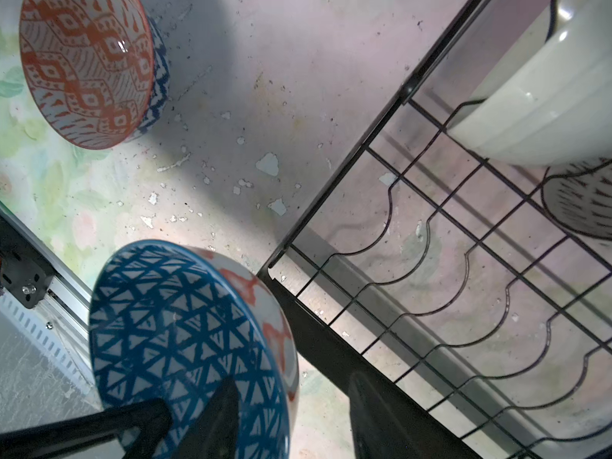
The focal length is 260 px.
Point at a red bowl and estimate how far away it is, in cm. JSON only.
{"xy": [87, 72], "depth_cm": 21.7}
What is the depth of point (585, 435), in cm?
20.9
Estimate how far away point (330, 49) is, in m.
0.201
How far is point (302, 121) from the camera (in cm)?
21.6
